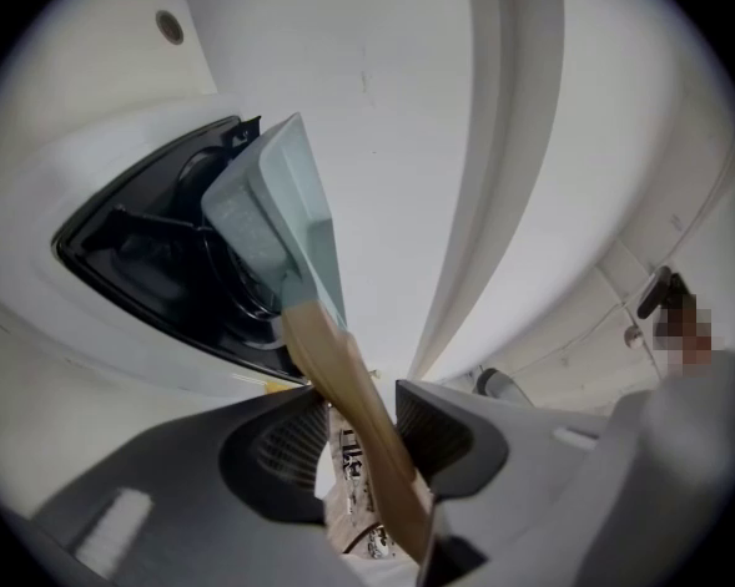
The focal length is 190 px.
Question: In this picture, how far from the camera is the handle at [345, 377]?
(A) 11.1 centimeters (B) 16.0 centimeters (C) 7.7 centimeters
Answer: C

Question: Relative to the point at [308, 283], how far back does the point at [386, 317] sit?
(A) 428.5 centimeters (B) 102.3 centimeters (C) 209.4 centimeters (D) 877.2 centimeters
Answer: B

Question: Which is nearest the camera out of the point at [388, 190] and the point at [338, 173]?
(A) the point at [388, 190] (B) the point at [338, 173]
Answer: B

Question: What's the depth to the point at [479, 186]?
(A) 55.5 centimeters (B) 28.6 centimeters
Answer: A

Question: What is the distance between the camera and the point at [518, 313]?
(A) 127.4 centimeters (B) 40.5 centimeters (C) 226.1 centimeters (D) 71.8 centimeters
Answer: A

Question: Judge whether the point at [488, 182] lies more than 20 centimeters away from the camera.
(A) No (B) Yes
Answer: B

